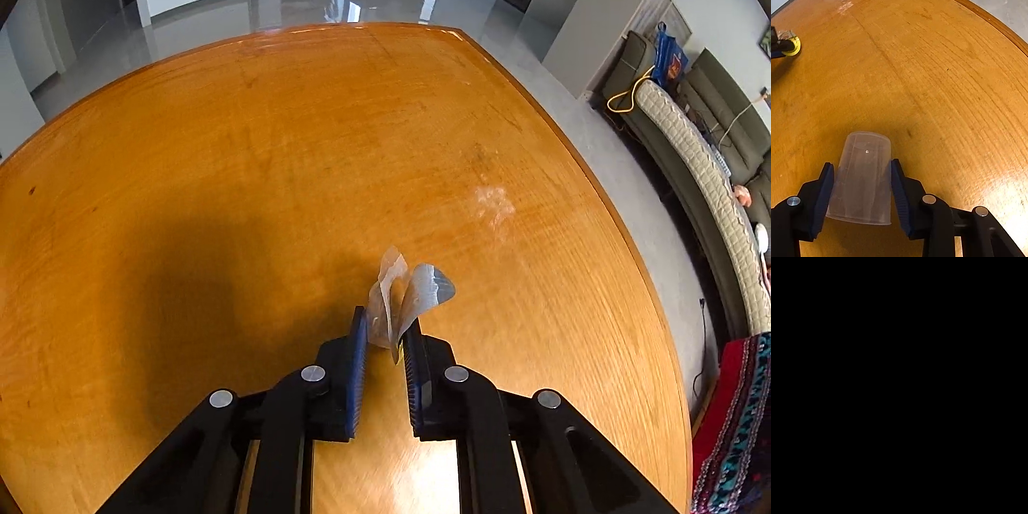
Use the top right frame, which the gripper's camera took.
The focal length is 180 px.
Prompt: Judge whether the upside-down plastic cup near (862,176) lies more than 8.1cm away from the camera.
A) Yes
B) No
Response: A

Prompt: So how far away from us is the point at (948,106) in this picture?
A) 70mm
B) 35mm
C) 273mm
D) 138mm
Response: D

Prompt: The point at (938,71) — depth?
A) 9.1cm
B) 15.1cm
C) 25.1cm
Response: B

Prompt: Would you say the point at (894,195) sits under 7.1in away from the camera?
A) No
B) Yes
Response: B

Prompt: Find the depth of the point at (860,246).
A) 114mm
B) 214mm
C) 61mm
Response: A

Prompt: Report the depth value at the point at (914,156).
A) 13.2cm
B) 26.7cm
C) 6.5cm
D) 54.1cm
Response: A

